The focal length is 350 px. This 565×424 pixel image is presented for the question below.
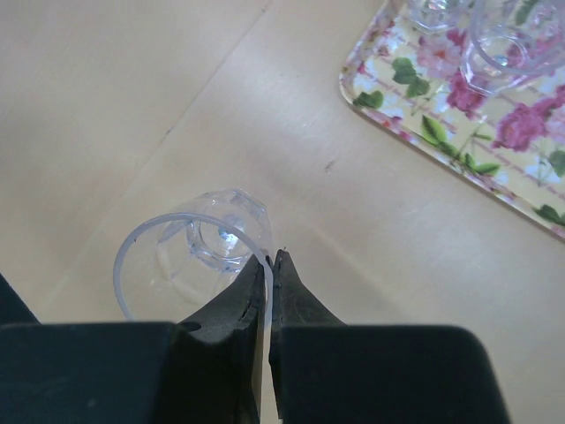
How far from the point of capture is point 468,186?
10.63 inches

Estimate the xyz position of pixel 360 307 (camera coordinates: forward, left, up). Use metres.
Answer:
(0.294, -0.064, -0.079)

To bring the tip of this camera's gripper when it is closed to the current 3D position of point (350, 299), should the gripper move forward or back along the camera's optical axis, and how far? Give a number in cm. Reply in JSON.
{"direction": "forward", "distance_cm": 14.6}

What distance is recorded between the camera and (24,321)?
1.244 ft

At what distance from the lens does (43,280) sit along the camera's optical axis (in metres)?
0.38

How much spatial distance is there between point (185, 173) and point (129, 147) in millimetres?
69

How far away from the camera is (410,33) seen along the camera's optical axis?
0.900 ft

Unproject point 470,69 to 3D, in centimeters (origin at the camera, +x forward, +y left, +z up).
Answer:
(26.3, -14.2, 11.0)

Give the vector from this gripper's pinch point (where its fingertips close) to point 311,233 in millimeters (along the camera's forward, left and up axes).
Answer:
(153, -28, 3)

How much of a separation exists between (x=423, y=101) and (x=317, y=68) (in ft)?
0.30

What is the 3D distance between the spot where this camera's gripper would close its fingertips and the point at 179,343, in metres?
0.12

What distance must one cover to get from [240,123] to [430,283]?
21.2 centimetres

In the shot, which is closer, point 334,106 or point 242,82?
point 334,106

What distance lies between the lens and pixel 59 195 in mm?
370

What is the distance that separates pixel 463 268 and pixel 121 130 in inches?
13.32

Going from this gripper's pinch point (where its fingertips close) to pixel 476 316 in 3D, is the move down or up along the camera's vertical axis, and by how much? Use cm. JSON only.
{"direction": "down", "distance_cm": 6.1}

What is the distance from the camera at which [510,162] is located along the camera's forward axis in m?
0.26

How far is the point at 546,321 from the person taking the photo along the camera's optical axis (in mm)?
259

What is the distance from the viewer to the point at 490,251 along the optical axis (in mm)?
267

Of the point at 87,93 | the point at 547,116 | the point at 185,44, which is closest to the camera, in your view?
the point at 547,116

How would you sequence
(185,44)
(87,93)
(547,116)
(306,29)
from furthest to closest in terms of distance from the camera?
1. (87,93)
2. (185,44)
3. (306,29)
4. (547,116)

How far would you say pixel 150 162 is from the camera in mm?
341

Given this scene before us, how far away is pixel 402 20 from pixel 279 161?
14.9 centimetres

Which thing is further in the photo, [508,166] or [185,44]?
[185,44]

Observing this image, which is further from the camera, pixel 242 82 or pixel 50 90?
pixel 50 90

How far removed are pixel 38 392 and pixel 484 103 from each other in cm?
30.6

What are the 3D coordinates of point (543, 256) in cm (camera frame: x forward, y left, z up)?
(25.8, -19.4, -3.2)
